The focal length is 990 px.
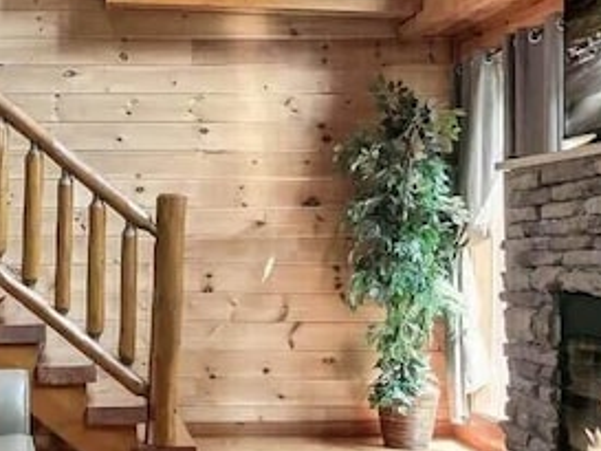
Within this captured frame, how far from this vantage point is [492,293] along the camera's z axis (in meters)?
5.36

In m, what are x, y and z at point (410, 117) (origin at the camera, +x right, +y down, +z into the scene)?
(0.55, -0.54, 5.05)

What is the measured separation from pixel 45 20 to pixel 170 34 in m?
0.68

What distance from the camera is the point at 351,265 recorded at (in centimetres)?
547

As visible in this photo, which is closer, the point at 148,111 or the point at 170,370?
the point at 170,370

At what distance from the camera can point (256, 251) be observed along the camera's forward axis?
217 inches

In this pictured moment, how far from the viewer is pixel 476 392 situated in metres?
5.38

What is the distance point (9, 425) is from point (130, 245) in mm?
1137

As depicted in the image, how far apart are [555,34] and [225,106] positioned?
1.92 metres

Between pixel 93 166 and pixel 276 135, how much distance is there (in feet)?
3.33

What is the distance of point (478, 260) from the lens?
215 inches

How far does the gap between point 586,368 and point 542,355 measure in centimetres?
22

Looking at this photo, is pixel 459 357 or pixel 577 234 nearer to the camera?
pixel 577 234

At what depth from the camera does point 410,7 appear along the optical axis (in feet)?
17.2

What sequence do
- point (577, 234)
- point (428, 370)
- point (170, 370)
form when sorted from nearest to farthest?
point (577, 234) → point (170, 370) → point (428, 370)

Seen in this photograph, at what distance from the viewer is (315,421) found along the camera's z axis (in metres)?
5.49

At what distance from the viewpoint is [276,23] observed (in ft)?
18.0

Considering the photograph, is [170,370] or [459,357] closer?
[170,370]

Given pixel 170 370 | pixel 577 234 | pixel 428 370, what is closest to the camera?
pixel 577 234

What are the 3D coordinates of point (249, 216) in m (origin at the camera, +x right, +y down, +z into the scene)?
(-0.28, -0.05, 5.50)

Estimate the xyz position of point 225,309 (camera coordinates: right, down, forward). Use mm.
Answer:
(-416, 464, 5470)

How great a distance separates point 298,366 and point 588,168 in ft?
9.69

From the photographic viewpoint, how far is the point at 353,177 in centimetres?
548
